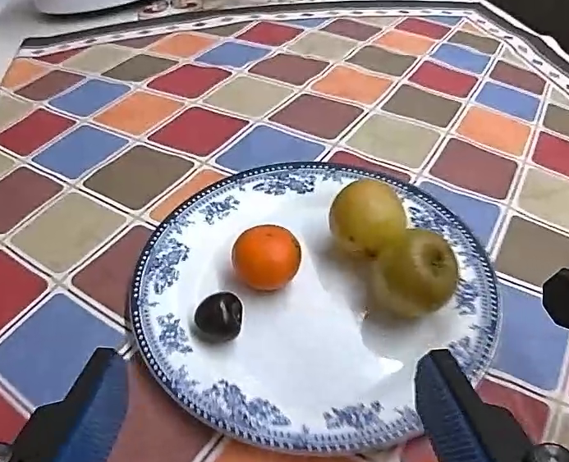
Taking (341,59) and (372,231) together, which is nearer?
(372,231)

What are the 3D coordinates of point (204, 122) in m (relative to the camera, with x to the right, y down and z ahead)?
(-0.072, -0.097, 0.440)

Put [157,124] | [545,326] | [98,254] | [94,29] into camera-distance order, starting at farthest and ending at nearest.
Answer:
[94,29] > [157,124] > [98,254] > [545,326]

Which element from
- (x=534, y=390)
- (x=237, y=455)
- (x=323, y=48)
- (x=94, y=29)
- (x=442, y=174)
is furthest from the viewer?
(x=94, y=29)

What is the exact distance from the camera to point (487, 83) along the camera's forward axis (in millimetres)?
515

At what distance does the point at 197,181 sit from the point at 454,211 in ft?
0.63

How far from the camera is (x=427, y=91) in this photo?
1.607 feet

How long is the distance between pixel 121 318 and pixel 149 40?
43.6cm

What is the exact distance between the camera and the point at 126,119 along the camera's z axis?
449 millimetres

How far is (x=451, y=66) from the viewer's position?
1.783 feet

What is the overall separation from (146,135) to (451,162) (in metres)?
0.26

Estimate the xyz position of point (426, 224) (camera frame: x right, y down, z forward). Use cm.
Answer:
(9.5, -0.4, 32.8)

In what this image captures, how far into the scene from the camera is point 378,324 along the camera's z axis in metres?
0.28

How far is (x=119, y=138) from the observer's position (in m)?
0.42

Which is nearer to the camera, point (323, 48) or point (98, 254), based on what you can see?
point (98, 254)

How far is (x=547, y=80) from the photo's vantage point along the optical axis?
53.4 centimetres

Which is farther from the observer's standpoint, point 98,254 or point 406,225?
point 98,254

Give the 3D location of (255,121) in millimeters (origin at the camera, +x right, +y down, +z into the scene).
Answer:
(-25, -96, 439)

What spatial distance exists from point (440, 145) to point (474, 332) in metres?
0.20

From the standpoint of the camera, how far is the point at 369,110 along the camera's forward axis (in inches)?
18.08

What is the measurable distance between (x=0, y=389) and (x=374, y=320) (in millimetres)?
218

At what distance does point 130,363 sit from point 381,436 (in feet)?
0.45

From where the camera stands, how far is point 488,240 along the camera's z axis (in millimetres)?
333
